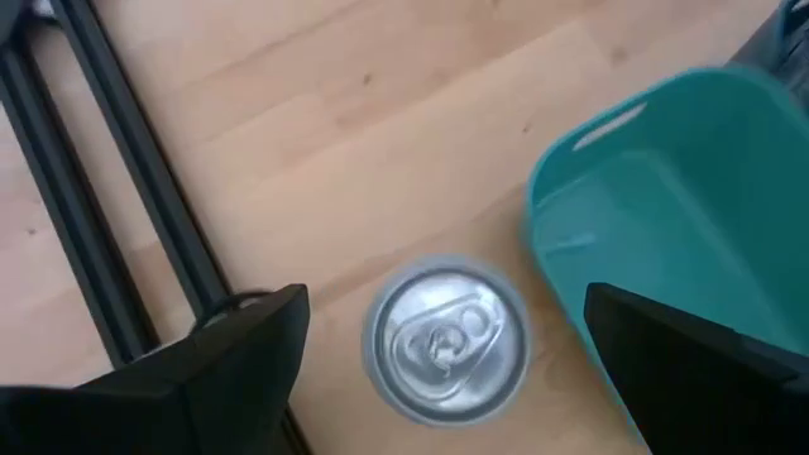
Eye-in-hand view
Input: Tell me the distance between the camera and the black frame rail at column 170, row 218.
(a) 10.2 inches
(b) 7.1 inches
Output: a
Input: does the silver soda can at column 445, row 341 fall within 0.62 inches of gripper tips
(a) No
(b) Yes
Output: a
Input: Is the black frame rail at column 170, row 218 leftward or rightward of the gripper?
(a) right
(b) left
Output: b
